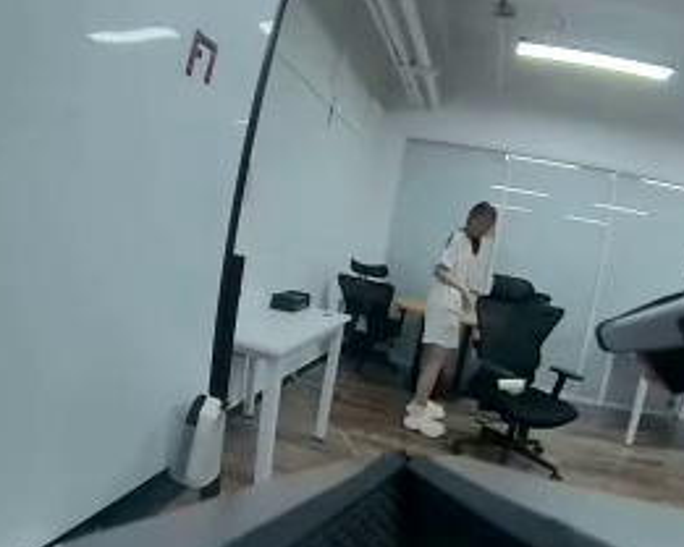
Query: Which has the larger distance to the camera, the spot at (213, 263) or the spot at (596, 459)?
Result: spot at (596, 459)
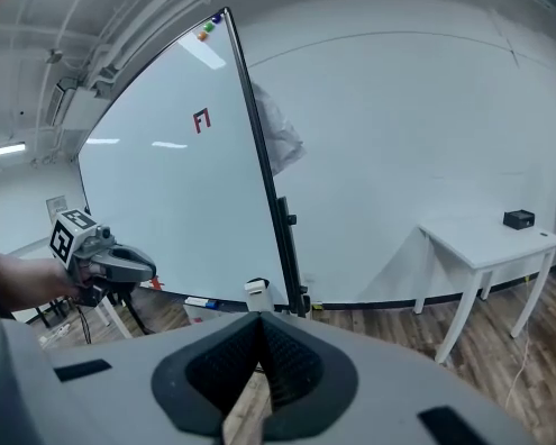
Query: Which has the larger distance to the camera, the spot at (136, 232) or the spot at (397, 219)?
Result: spot at (397, 219)
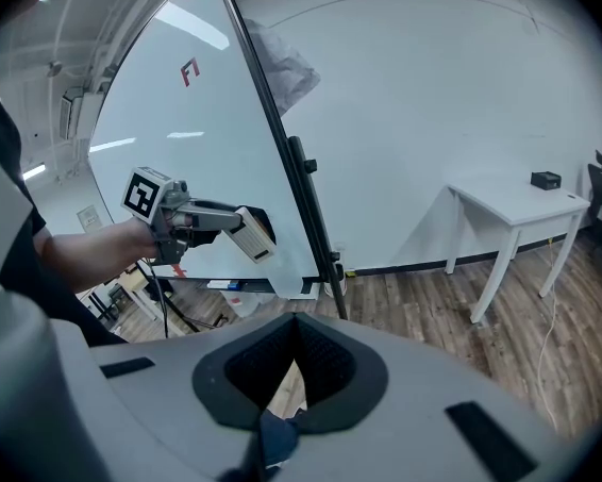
Query: Which has the larger distance to the camera, the spot at (313, 242) or the spot at (410, 128)?
Result: spot at (410, 128)
